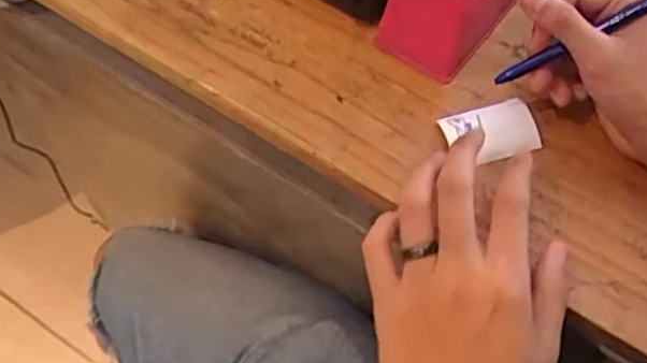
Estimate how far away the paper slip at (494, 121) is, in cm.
41.6
